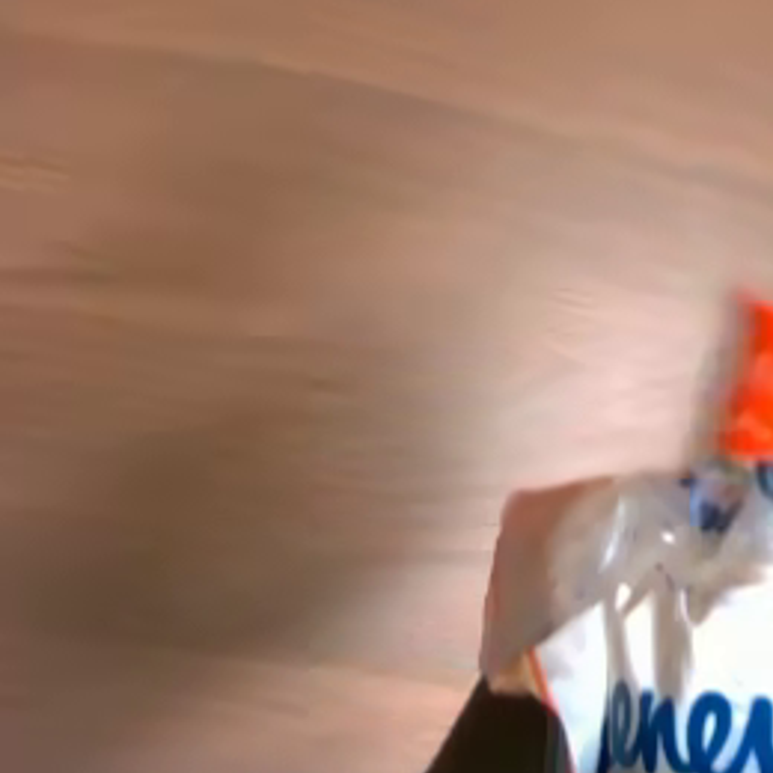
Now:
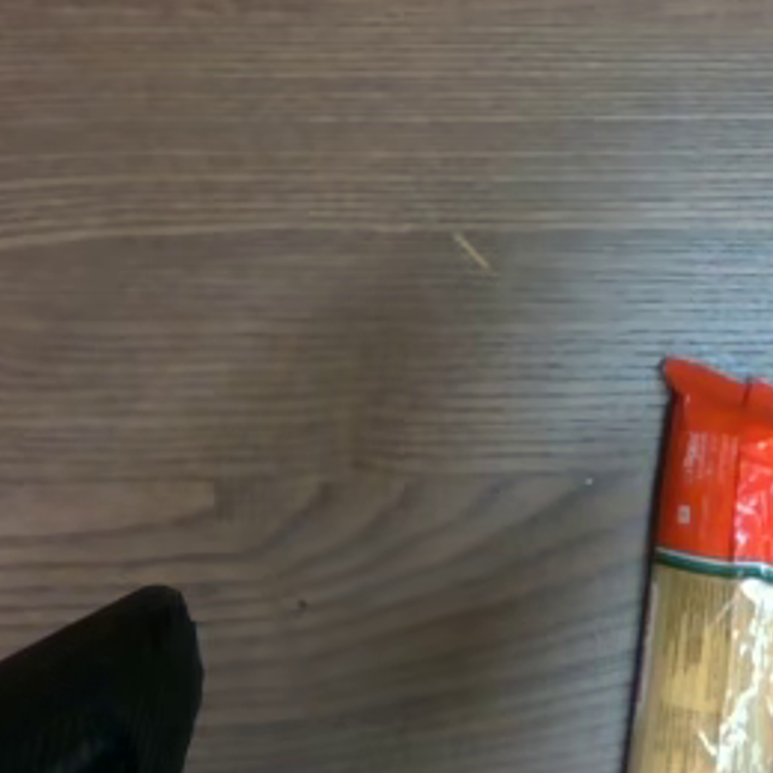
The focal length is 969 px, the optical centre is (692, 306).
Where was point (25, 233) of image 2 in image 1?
[164, 33]
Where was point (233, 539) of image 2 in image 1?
[316, 369]
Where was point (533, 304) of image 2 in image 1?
[631, 212]
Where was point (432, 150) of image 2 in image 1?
[566, 52]
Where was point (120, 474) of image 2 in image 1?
[216, 284]
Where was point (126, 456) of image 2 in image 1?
[225, 268]
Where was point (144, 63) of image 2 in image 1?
out of view
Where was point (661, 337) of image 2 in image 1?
[737, 266]
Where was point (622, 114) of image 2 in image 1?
[737, 63]
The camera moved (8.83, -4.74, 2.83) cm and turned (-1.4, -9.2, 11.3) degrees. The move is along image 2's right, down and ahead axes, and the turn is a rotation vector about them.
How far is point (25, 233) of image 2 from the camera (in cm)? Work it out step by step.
In image 1: (164, 33)
Lens distortion: too large to triangulate
Estimated depth: about 34.1 cm
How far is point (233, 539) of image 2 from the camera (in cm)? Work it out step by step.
In image 1: (316, 369)
Lens distortion: small
Without the rotation = (316, 369) rotated by (1.4, 9.2, -11.3) degrees = (502, 397)
Shift in x = 502 - 233 = 269 px
Pixels from centre = 502 - 692 = -190 px
Depth = (focal length * move right - pixels from centre * move ahead) / shift = (969 * 8.83 - (-190) * 2.83) / 269 = (8556.27 - (-537.7)) / 269 = 9093.97 / 269 = 33.8 cm
